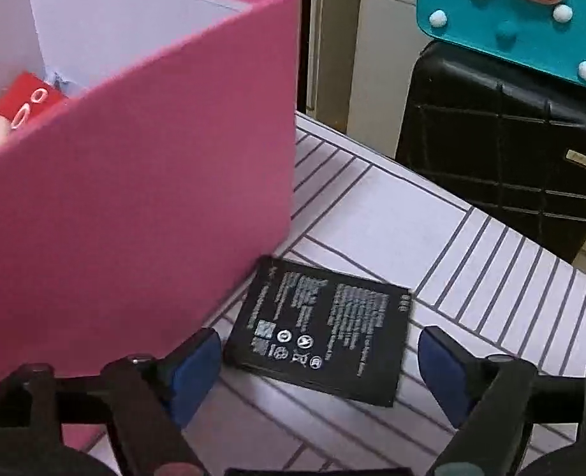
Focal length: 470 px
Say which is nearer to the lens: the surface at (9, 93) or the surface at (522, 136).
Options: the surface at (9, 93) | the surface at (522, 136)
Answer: the surface at (9, 93)
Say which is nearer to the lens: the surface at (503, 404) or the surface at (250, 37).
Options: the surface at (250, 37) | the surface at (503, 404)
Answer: the surface at (503, 404)
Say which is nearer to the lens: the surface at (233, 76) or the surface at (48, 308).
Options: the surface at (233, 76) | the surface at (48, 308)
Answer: the surface at (48, 308)
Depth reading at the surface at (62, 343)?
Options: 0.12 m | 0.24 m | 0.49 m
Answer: 0.12 m
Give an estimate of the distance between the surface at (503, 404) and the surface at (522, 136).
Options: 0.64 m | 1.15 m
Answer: 0.64 m
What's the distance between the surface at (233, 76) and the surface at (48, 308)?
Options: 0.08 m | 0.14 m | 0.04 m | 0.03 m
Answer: 0.08 m
